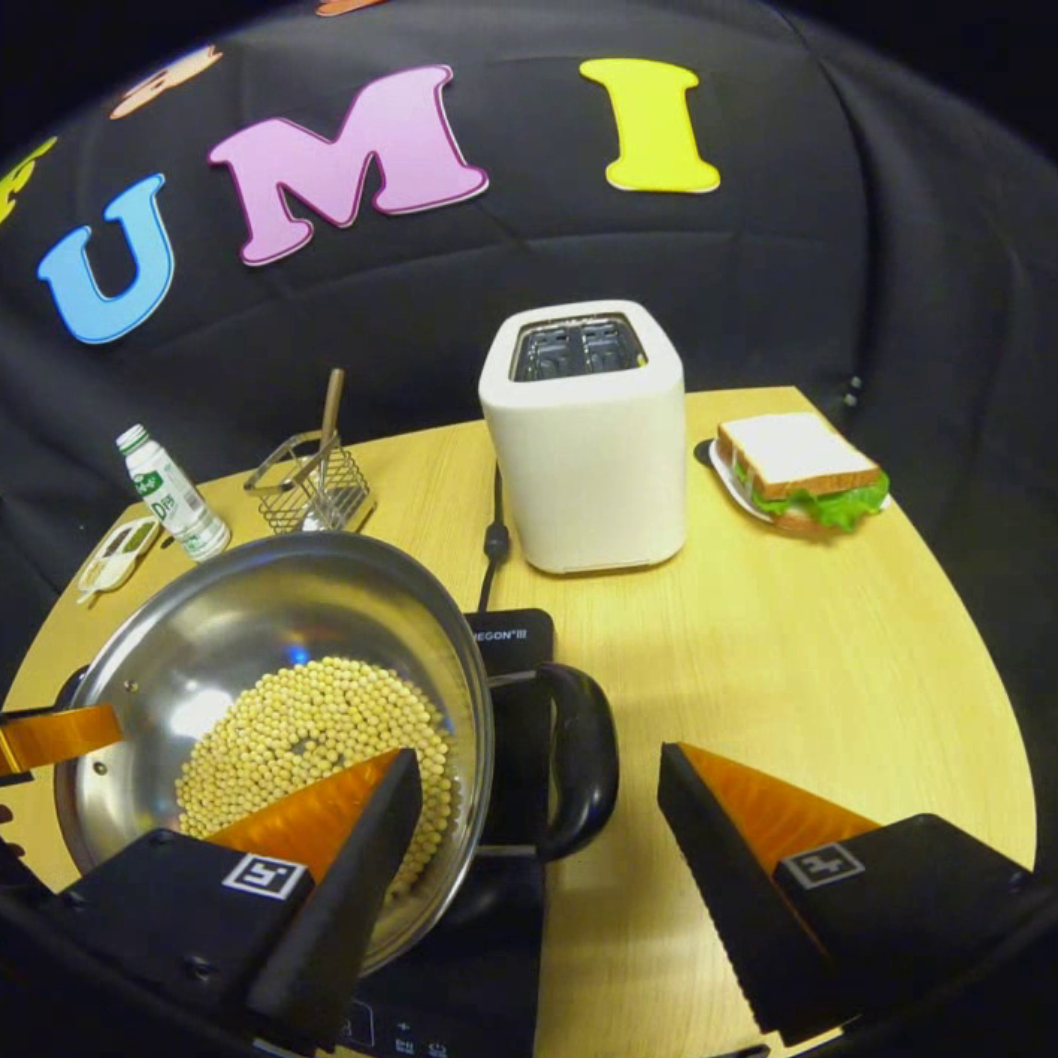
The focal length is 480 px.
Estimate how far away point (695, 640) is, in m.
0.296
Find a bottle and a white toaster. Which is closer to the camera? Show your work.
Bottle: pixel (162, 483), depth ≈ 42.0 cm
White toaster: pixel (580, 383), depth ≈ 25.6 cm
Depths: 25.6 < 42.0
Closer to the camera: white toaster
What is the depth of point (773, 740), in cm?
23.0
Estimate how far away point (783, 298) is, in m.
0.571
